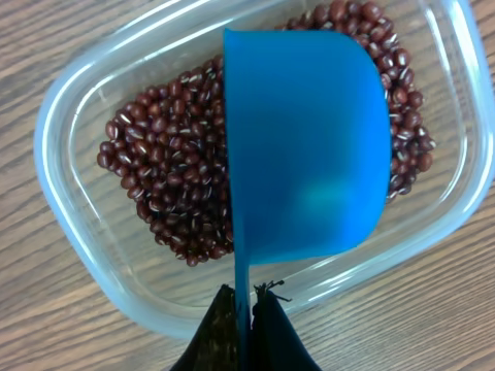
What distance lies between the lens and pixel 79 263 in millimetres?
194

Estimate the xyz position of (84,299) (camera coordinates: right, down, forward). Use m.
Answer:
(-0.096, 0.067, 0.199)

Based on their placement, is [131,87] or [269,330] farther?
[131,87]

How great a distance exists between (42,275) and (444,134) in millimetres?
248

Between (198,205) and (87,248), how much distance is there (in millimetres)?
83

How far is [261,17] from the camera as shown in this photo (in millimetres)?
172

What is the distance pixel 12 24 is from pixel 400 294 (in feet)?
0.882

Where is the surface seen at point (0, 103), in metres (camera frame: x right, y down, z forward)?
(-0.126, -0.042, 0.172)

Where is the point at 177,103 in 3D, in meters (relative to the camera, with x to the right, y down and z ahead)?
(-0.031, -0.036, 0.148)

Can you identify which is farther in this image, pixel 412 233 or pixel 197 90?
pixel 412 233

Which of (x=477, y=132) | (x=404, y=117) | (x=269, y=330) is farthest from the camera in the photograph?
(x=477, y=132)

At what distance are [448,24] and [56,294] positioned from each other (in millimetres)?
271

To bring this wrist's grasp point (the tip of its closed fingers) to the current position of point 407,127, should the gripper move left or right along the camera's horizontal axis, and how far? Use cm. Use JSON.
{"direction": "right", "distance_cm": 7.0}

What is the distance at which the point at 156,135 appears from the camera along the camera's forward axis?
147 mm

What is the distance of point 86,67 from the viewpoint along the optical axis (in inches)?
6.77

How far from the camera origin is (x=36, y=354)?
0.670 feet

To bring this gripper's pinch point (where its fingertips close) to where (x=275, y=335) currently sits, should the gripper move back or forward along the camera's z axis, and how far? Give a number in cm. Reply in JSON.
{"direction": "back", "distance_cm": 3.0}

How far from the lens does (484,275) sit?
21.8 centimetres

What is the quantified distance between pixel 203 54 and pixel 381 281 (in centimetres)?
17.4

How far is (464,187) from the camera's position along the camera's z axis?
0.664 ft

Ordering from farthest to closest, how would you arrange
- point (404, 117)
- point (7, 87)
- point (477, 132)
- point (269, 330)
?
point (477, 132)
point (7, 87)
point (404, 117)
point (269, 330)

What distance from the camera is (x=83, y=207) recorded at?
187mm

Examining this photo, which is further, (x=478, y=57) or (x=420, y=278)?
(x=420, y=278)

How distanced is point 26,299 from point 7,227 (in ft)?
0.146

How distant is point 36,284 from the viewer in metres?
0.195

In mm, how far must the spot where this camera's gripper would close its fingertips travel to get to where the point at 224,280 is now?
111

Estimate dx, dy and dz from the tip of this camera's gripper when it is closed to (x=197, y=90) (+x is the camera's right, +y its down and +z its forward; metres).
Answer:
(-0.024, -0.077, 0.056)
